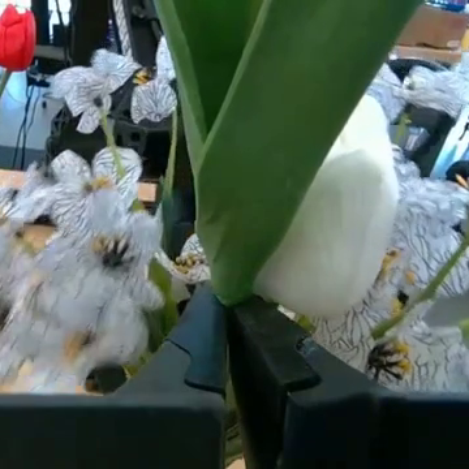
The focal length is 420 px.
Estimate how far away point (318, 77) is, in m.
0.071
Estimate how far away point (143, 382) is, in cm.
6.2
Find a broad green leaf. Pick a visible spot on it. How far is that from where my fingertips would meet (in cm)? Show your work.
Where the fingertips would meet: at (222, 313), depth ≈ 11.0 cm
Broad green leaf: at (319, 43), depth ≈ 6.8 cm
Ahead = object depth - fingertip depth = 6.8 - 11.0 = -4.2 cm
Right of the fingertips ≈ 1.2 cm
Down from the fingertips ≈ -5.1 cm
Distance = √(ahead² + right² + down²) = √((-4.2)² + 1.2² + (-5.1)²) = 6.7 cm
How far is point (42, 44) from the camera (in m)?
1.151
